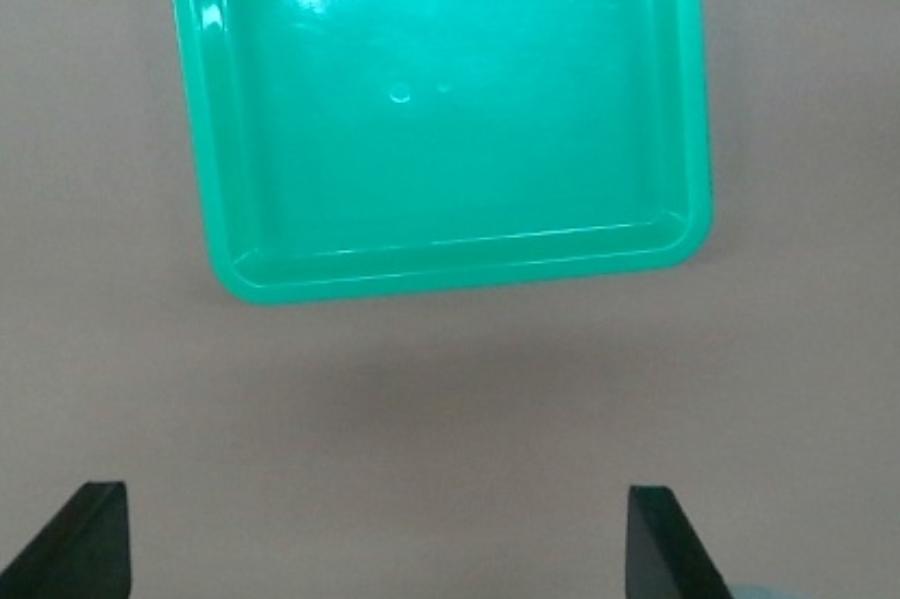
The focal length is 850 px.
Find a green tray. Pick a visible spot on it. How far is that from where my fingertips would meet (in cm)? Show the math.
Where the fingertips would meet: pixel (380, 505), depth ~ 16.4 cm
Green tray: pixel (443, 68), depth ~ 56.8 cm
Ahead = object depth - fingertip depth = 56.8 - 16.4 = 40.4 cm
Right of the fingertips ~ 1.7 cm
Down from the fingertips ~ -14.1 cm
Straight-line distance = sqrt(ahead**2 + right**2 + down**2) = sqrt(40.4**2 + 1.7**2 + (-14.1)**2) = 42.8 cm
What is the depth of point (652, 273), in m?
0.583
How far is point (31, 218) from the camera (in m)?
0.591
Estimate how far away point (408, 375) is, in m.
0.598
